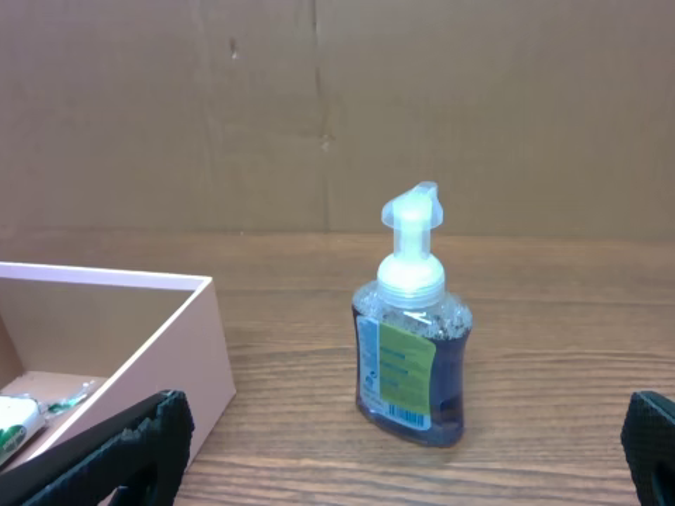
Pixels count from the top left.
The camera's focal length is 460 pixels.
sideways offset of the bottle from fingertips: 0.006 meters right
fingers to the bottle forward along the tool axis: 0.163 meters
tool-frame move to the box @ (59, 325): 0.262 meters left, 0.124 meters down, 0.217 meters forward
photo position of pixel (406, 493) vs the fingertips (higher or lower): lower
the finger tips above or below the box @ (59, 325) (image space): below
